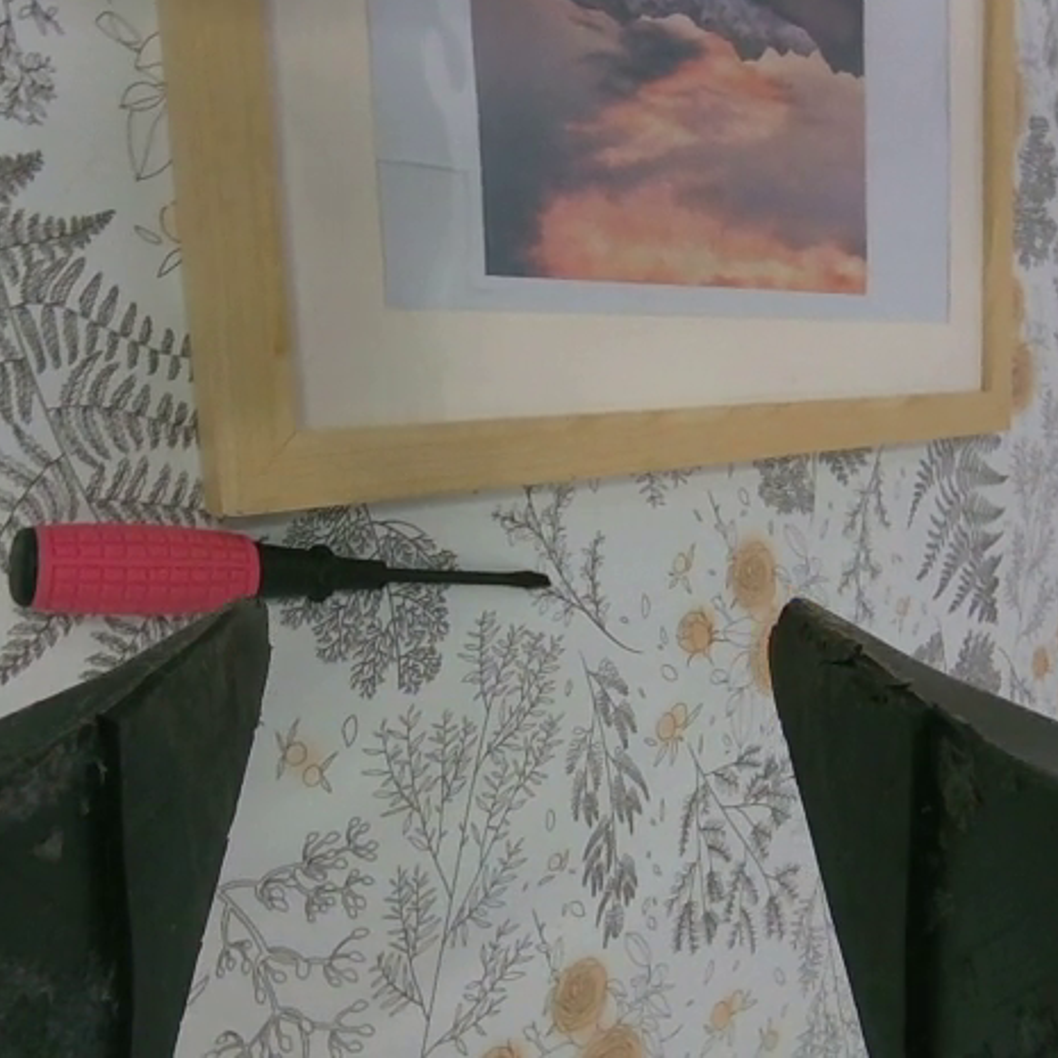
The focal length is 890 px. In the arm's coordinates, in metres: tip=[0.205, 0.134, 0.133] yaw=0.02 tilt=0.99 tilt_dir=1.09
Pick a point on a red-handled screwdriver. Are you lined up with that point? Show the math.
Red-handled screwdriver: at (64, 567)
Spot straight below the gripper: (274, 564)
Error right in the image ≈ -0.052 m
Error up in the image ≈ 0.004 m
Image right, in the arm's axes = (cos(yaw), sin(yaw)) = (cos(0.02), sin(0.02)) = (1.000, 0.020)
Image up, in the arm's axes = (-sin(yaw), cos(yaw)) = (-0.020, 1.000)
Move = error right × image right + error up × image up = -0.052 × (1.000, 0.020) + 0.004 × (-0.020, 1.000) = (-0.052, 0.003) m
Goal = tip + move = (0.205, 0.134) + (-0.052, 0.003) = (0.153, 0.137) m
Length of the move = √((-0.052)² + 0.003²) = 0.052 m
Lined up (within 0.02 m)? 0.052 ≥ 0.02, so no
